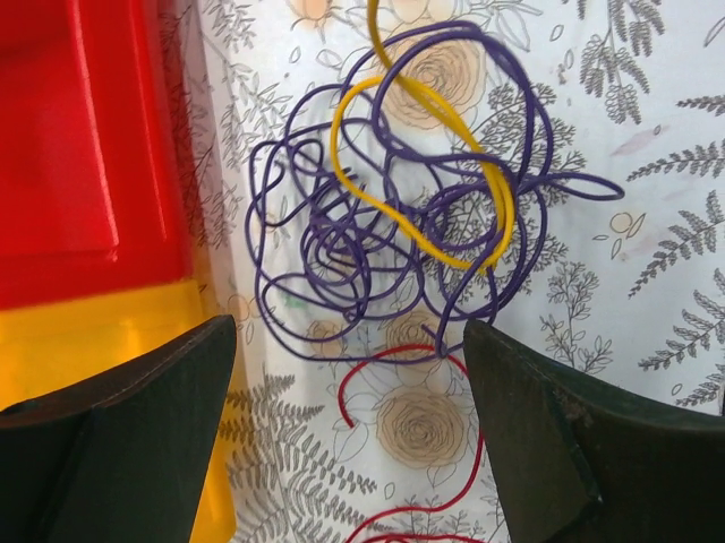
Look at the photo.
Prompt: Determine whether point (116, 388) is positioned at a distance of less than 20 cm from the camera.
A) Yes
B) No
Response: A)

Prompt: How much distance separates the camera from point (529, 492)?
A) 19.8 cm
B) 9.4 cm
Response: B)

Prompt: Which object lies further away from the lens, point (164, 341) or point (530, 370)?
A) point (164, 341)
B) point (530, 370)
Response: A)

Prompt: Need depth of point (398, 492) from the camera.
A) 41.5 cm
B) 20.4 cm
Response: B)

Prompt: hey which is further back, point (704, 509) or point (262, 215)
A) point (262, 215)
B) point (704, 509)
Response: A)

